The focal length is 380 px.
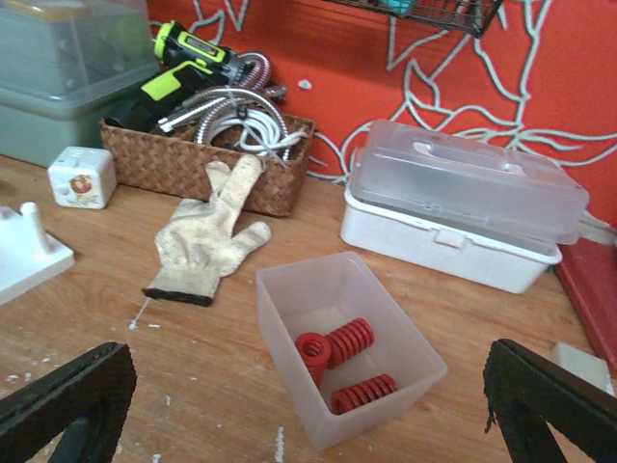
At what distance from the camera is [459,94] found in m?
0.54

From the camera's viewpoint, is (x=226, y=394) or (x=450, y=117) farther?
(x=450, y=117)

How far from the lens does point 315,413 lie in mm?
261

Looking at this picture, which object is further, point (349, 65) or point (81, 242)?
point (349, 65)

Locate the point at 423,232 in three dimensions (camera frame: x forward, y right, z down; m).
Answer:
(0.453, 0.143, 0.004)

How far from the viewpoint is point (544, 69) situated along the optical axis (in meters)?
0.49

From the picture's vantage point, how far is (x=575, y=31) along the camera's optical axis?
464mm

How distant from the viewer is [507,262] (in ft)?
1.48

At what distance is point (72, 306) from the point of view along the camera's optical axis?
0.35m

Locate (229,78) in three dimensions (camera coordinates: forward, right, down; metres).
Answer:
(0.549, -0.111, -0.222)

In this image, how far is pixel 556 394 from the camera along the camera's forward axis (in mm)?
68

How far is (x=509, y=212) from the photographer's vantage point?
1.381 ft

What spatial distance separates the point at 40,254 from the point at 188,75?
30.0 cm

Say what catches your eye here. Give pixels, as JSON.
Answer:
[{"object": "clear bin", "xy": [307, 267]}]

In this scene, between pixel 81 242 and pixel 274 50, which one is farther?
pixel 274 50

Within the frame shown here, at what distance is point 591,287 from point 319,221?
1.152ft

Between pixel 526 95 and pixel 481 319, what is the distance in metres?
0.32

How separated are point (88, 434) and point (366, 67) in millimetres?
567
